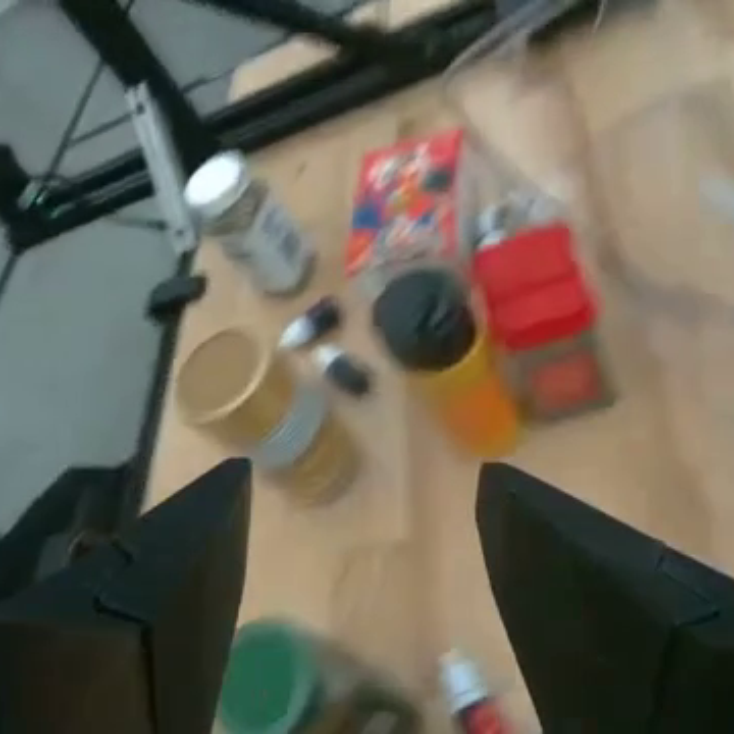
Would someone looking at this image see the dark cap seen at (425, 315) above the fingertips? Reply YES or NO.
YES.
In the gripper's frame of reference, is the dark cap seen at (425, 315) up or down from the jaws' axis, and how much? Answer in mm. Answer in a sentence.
The up/down offset of the dark cap seen at (425, 315) from the tool axis, in the gripper's frame, is 22 mm down.
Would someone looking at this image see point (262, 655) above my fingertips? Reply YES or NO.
NO.
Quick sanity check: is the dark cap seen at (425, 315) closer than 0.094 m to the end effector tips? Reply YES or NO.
NO
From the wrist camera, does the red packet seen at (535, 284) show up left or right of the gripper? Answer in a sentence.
Compared with the jaws, the red packet seen at (535, 284) is off to the right.
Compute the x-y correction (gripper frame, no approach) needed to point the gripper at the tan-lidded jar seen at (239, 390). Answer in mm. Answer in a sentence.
Aligning the claw with the tan-lidded jar seen at (239, 390) in the tool frame takes 50 mm left and 73 mm down.
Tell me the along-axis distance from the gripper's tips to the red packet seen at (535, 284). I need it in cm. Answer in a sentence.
For the fingertips to be even with the red packet seen at (535, 284), the arm must advance 20.5 cm.
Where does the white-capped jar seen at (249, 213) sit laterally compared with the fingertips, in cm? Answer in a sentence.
With respect to the gripper tips, the lateral displacement of the white-capped jar seen at (249, 213) is 5.6 cm left.
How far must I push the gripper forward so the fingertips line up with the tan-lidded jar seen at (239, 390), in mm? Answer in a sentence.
The forward distance from the fingertips along the approach axis to the tan-lidded jar seen at (239, 390) is 220 mm.
